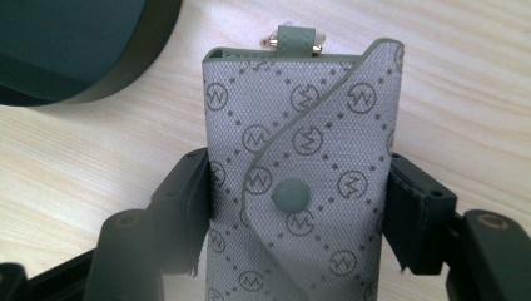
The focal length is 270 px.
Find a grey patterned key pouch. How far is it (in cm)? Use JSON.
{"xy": [301, 107], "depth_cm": 7.4}
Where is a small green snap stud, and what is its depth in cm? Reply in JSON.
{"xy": [289, 197], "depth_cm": 7.6}
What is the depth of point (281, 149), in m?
0.075
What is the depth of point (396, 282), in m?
0.166
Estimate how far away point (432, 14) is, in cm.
13.4
